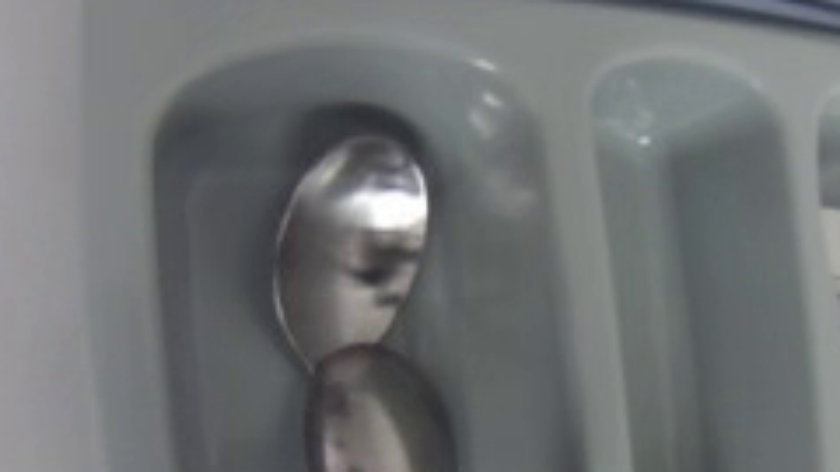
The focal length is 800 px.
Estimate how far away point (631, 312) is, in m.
0.162
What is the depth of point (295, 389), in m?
0.135
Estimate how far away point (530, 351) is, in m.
0.124
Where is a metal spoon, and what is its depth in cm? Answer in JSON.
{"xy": [355, 225], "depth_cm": 13.1}
